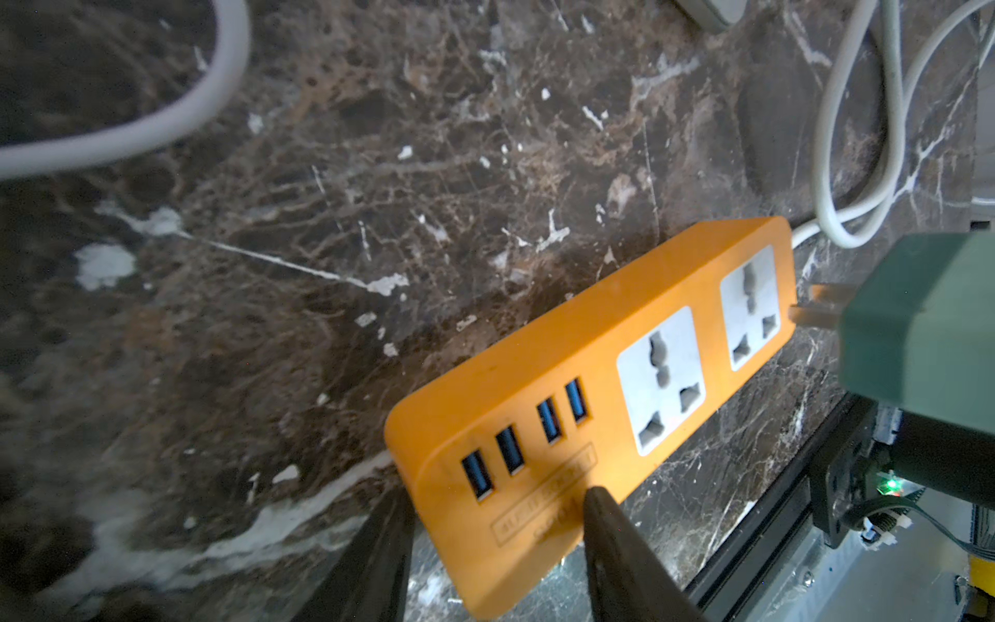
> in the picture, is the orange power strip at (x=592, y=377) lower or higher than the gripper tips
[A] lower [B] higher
[B] higher
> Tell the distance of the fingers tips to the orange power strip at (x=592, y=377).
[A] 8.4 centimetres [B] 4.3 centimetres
[B] 4.3 centimetres
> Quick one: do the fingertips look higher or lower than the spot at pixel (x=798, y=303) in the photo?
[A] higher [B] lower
[B] lower
